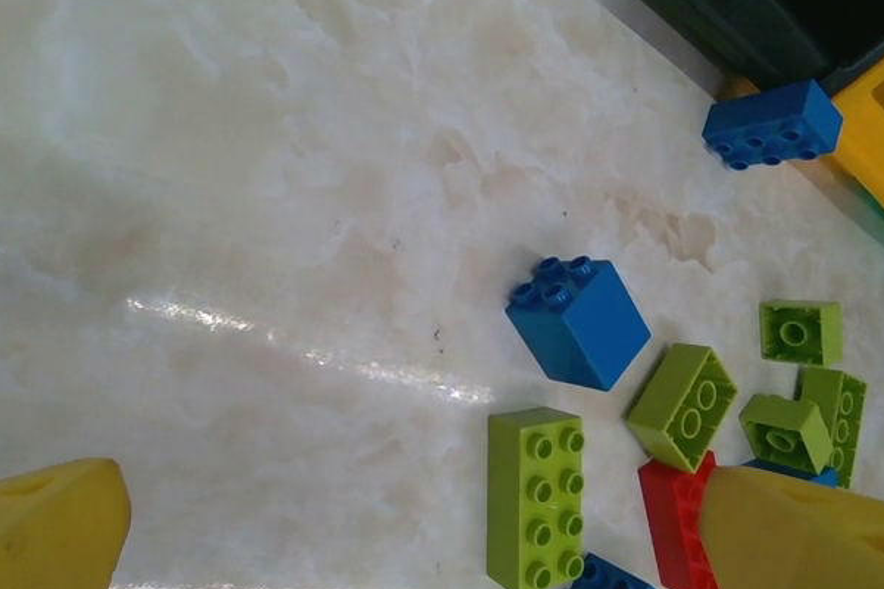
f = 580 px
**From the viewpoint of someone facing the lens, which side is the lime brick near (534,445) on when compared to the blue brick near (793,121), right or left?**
right

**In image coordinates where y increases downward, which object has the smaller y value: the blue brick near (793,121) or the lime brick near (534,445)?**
the blue brick

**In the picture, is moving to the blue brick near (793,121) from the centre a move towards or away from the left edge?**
away from

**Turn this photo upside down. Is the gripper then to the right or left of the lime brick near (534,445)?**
right

